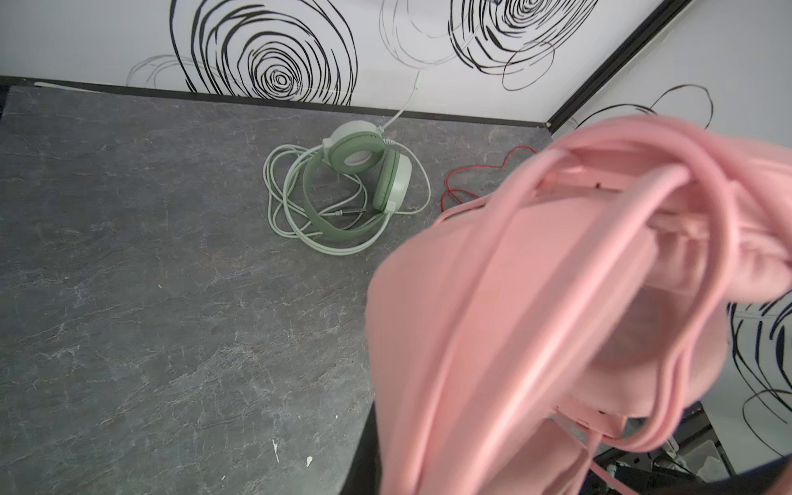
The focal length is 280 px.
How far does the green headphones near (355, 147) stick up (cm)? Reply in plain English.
I'd say 10.2 cm.
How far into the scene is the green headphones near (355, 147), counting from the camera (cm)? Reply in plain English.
I'd say 45.8 cm.
